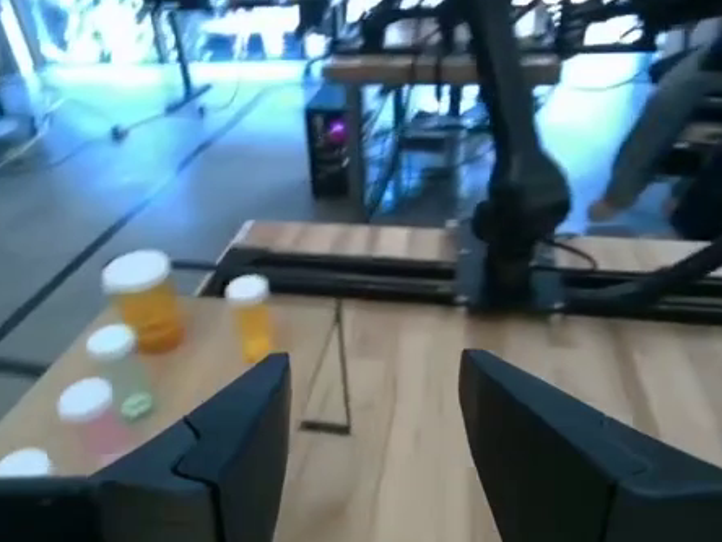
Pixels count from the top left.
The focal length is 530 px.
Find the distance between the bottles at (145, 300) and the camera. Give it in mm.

Around 357 millimeters

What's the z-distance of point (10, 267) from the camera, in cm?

Around 229.4 centimeters

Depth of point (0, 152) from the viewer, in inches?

Around 133.7 inches

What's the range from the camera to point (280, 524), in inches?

Around 16.8 inches

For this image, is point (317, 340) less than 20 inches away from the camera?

Nope

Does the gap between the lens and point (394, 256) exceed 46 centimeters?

Yep

